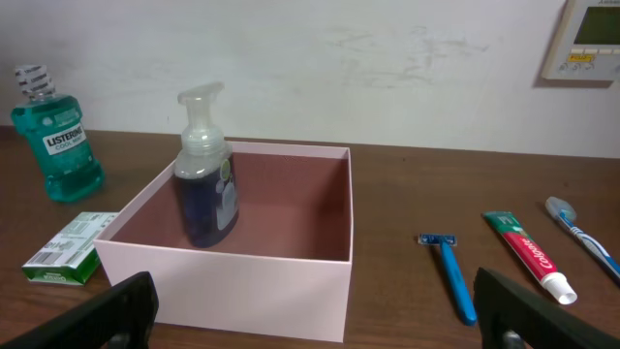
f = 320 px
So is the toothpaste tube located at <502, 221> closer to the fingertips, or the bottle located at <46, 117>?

The toothpaste tube

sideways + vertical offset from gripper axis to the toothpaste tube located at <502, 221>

Right 24.2 cm, down 14.6 cm

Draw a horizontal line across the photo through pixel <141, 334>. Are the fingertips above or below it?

Above

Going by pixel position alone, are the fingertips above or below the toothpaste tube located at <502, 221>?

Below

